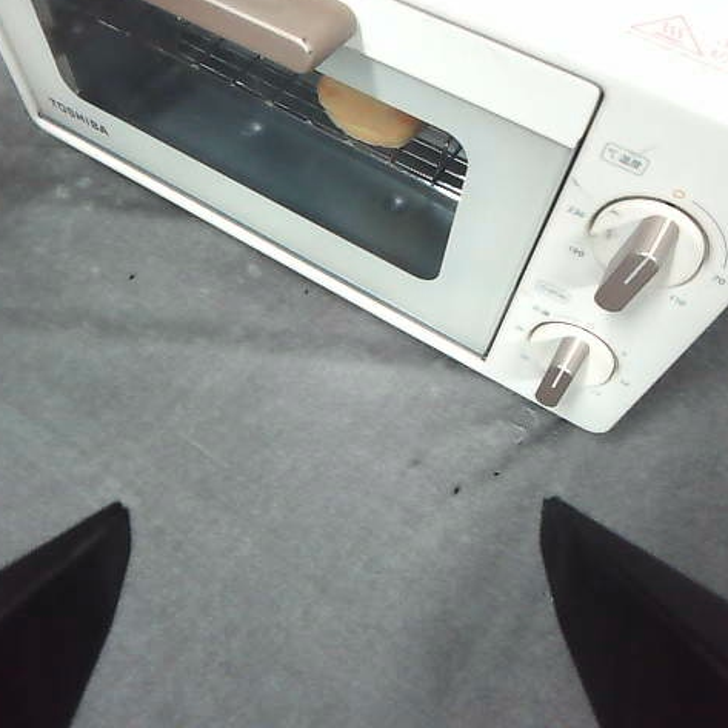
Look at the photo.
I need to move sideways to line up with the bread, and the move is 1 centimeter right.
Projected onto the approach axis, the distance from the fingertips to the bread comes to 20 centimeters.
The up/down move of the end effector in its own frame that lines it up with the bread is 6 centimeters up.
